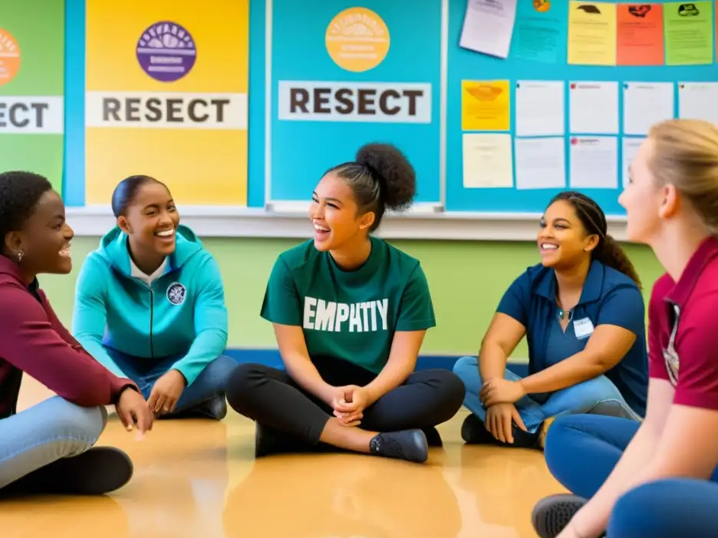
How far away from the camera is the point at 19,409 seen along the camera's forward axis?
8.13ft

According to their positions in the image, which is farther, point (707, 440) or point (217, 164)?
point (217, 164)

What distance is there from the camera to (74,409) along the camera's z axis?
1511mm

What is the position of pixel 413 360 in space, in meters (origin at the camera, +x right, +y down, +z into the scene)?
(0.14, 0.24, 2.08)

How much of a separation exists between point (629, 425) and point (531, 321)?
986mm

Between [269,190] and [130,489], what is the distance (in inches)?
62.8

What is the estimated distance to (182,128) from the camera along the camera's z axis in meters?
3.07

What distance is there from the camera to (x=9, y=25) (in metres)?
3.13

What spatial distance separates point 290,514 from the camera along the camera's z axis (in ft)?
4.87

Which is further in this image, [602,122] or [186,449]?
[602,122]

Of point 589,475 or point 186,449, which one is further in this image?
point 186,449

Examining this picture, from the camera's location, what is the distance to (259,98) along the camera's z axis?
3.05m

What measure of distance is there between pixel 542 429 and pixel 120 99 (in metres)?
2.05

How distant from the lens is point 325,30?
3.01 metres

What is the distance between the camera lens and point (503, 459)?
2.01m

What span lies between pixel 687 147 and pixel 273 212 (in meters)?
2.12

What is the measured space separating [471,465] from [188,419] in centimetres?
97

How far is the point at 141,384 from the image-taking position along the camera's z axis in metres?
2.44

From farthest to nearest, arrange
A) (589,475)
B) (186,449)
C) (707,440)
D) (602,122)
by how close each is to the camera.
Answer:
(602,122)
(186,449)
(589,475)
(707,440)

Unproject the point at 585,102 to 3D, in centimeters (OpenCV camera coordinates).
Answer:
(86, -64, 299)

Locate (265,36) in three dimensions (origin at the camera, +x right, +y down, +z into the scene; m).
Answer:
(-0.36, -0.90, 3.03)

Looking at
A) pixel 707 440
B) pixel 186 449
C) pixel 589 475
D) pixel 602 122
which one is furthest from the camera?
pixel 602 122

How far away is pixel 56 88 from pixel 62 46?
0.16m
